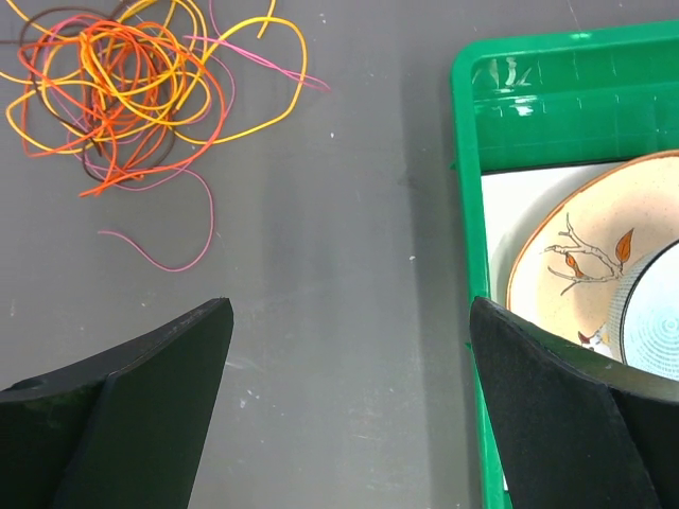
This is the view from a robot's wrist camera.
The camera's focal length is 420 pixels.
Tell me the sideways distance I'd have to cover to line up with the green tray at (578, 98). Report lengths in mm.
Right: 161 mm.
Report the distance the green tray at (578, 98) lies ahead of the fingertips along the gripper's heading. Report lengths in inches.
7.5 in.
